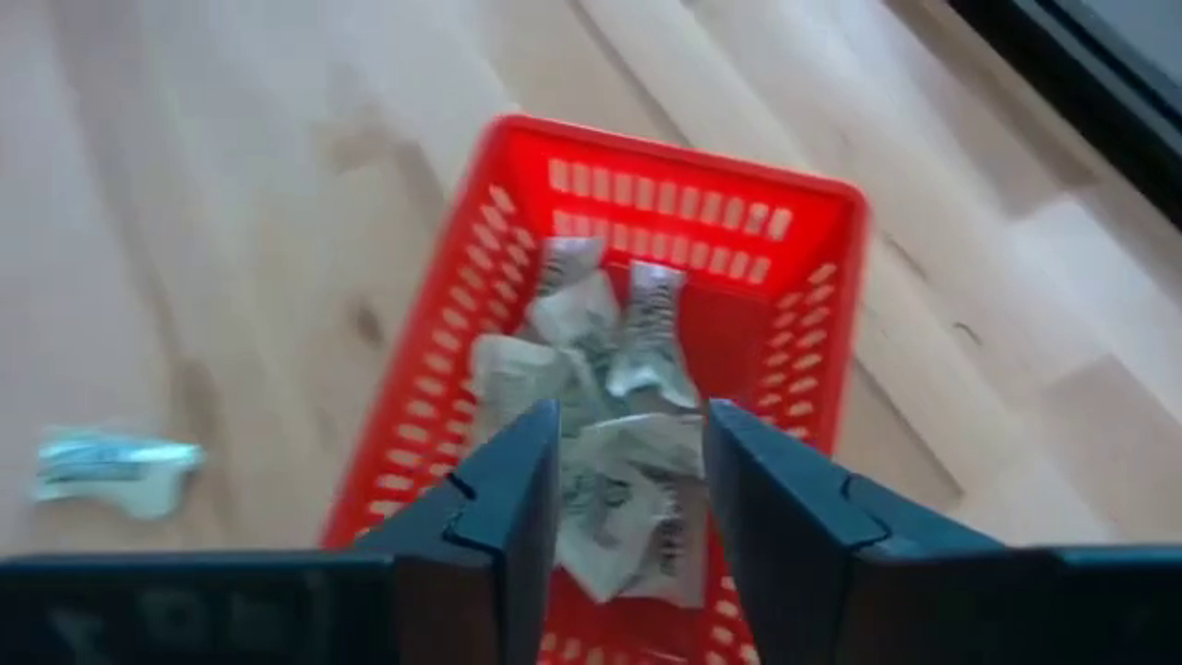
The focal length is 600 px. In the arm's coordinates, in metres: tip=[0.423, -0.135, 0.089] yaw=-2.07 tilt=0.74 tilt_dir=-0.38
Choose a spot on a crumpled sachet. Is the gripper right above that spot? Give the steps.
Crumpled sachet: at (625, 508)
Where the gripper would land: (650, 479)
Offset right in the picture ≈ -0.008 m
Offset up in the picture ≈ -0.009 m
Picture right, in the arm's axes = (cos(yaw), sin(yaw)) = (cos(-2.07), sin(-2.07)) = (-0.479, -0.878)
Picture up, in the arm's axes = (-sin(yaw), cos(yaw)) = (0.878, -0.479)
Move = offset right · picture right + offset up · picture up = -0.008 · (-0.479, -0.878) + (-0.009) · (0.878, -0.479) = (-0.004, 0.011) m
Target = tip + move = (0.423, -0.135) + (-0.004, 0.011) = (0.419, -0.124) m
Length of the move = √((-0.004)² + 0.011²) = 0.012 m
Lined up (within 0.02 m)? 0.012 < 0.02, so yes
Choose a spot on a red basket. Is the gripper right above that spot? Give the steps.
Red basket: at (809, 303)
Where the gripper would land: (650, 479)
Offset right in the picture ≈ 0.049 m
Offset up in the picture ≈ 0.050 m
Picture right, in the arm's axes = (cos(yaw), sin(yaw)) = (cos(-2.07), sin(-2.07)) = (-0.479, -0.878)
Picture up, in the arm's axes = (-sin(yaw), cos(yaw)) = (0.878, -0.479)
Move = offset right · picture right + offset up · picture up = 0.049 · (-0.479, -0.878) + 0.050 · (0.878, -0.479) = (0.020, -0.067) m
Target = tip + move = (0.423, -0.135) + (0.020, -0.067) = (0.443, -0.202) m
Length of the move = √(0.020² + (-0.067)²) = 0.070 m
Lined up (within 0.02 m)? 0.070 ≥ 0.02, so no
